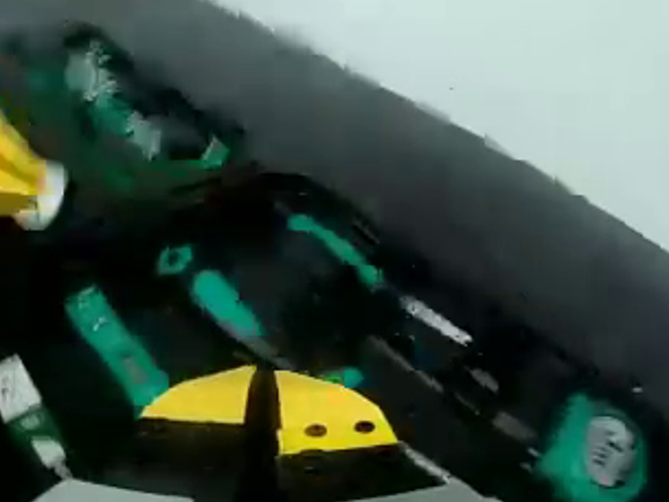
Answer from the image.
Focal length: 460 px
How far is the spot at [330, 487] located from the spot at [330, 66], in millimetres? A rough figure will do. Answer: 454mm
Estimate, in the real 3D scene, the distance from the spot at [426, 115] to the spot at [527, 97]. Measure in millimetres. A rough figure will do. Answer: 107mm
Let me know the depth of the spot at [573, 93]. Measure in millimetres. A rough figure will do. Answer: 379mm
